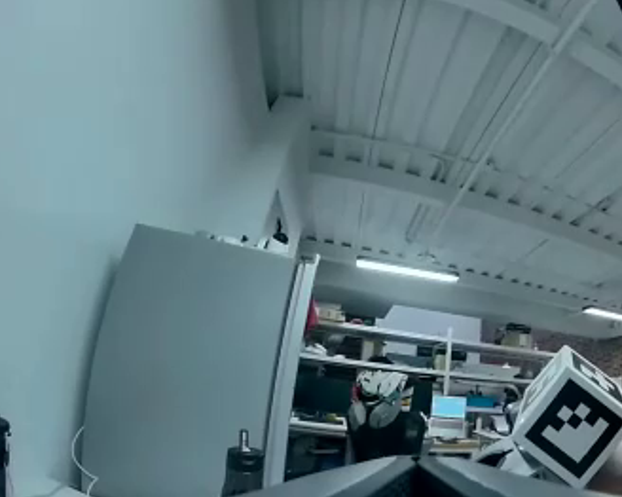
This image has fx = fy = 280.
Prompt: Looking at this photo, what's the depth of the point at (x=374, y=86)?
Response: It's roughly 5.9 feet from the lens.

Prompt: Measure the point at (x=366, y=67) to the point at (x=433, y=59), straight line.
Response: It's about 1.3 feet.

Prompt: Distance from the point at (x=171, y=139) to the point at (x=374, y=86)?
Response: Roughly 4.3 feet in a straight line.

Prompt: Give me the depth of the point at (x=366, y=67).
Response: Depth: 5.6 feet.

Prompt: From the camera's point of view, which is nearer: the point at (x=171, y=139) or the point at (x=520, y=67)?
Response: The point at (x=171, y=139) is closest.

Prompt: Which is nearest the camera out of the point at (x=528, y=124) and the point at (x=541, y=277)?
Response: The point at (x=528, y=124) is nearer the lens.

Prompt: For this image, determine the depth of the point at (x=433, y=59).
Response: Its depth is about 4.9 feet.

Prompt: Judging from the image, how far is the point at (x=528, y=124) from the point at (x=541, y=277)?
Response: I'd say 8.6 feet.

